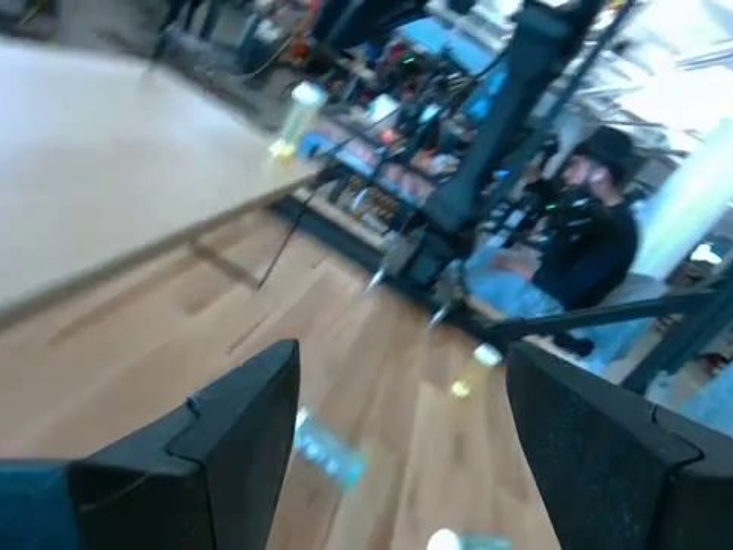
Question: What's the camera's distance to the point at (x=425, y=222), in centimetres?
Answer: approximately 72.7 centimetres

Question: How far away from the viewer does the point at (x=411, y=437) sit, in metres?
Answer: approximately 0.455 metres

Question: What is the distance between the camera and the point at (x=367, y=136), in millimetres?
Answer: approximately 1852 millimetres

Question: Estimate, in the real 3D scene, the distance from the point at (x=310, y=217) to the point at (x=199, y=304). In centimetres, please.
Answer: approximately 32.9 centimetres

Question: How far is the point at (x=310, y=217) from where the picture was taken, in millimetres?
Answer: approximately 756 millimetres

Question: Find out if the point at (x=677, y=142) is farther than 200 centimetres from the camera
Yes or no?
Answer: yes

